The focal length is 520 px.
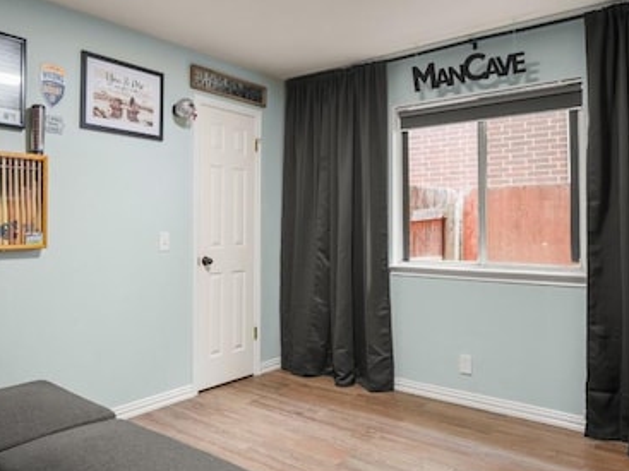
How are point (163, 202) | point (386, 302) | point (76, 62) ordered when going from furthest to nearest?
1. point (386, 302)
2. point (163, 202)
3. point (76, 62)

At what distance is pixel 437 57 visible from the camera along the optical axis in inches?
157

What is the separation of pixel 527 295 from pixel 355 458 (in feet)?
5.29

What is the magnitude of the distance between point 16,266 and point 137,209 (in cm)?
89

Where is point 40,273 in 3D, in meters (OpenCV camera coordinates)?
(-1.54, 0.21, 2.72)

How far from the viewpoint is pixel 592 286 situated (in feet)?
11.2

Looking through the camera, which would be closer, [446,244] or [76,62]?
[76,62]

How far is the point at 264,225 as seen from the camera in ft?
14.7

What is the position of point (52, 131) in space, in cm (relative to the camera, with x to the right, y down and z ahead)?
(-149, -60, 275)

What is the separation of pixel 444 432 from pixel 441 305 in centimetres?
93

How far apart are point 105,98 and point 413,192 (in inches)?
95.5

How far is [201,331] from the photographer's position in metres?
3.83

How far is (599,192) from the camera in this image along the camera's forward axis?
133 inches

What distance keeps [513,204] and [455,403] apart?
56.9 inches

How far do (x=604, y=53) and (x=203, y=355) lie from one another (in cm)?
321

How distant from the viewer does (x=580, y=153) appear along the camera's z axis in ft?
11.8

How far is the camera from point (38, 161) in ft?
8.67

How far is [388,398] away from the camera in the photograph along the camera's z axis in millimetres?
3961

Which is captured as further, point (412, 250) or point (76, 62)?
point (412, 250)

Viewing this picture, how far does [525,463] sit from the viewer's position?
2998 mm

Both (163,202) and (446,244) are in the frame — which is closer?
(163,202)

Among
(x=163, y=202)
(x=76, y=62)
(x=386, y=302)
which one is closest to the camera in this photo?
(x=76, y=62)

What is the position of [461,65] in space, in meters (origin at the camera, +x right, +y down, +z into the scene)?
(1.00, -1.19, 3.87)
